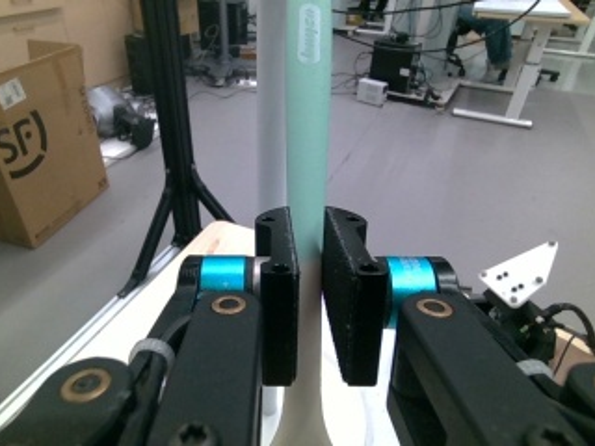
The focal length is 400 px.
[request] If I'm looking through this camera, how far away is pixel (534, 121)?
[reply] 2.86m
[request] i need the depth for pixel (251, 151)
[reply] 2.30m
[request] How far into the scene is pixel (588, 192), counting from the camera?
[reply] 2.07m
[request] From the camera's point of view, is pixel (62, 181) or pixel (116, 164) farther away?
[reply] pixel (116, 164)
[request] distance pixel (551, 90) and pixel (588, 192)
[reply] 1.80m
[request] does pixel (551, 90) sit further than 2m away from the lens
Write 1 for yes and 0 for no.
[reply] 1
